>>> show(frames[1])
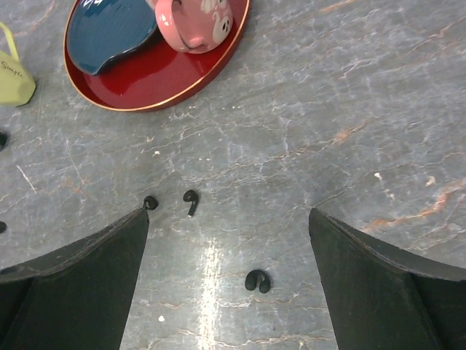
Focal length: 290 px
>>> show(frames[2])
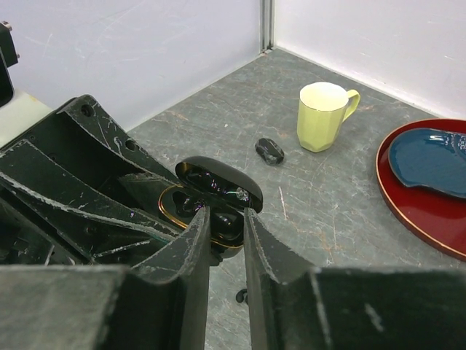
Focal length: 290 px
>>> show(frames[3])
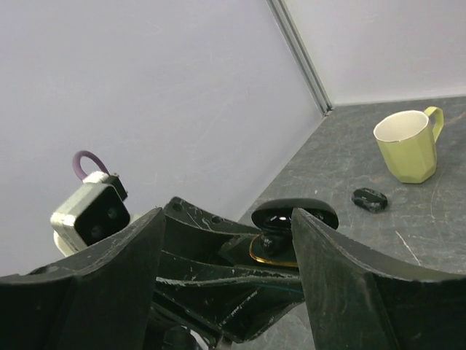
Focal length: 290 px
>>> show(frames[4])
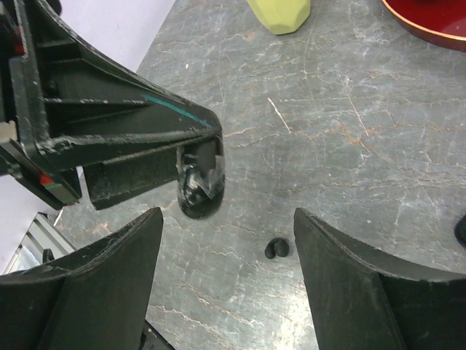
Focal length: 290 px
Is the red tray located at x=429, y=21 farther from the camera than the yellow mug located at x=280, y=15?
No
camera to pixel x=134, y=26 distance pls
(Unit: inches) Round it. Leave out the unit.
25
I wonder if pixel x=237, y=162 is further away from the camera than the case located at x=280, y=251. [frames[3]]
Yes
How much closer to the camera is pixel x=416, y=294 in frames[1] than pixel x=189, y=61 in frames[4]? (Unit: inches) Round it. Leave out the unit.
18
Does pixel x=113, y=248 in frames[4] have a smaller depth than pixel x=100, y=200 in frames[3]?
Yes
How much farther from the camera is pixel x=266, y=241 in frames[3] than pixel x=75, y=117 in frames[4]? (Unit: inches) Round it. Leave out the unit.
2
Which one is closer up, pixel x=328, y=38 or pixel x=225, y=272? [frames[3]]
pixel x=225, y=272
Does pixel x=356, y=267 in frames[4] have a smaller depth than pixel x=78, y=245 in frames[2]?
Yes
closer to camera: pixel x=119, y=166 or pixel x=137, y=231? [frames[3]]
pixel x=137, y=231
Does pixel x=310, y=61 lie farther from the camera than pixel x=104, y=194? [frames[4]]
Yes
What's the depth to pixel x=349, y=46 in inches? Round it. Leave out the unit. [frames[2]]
27
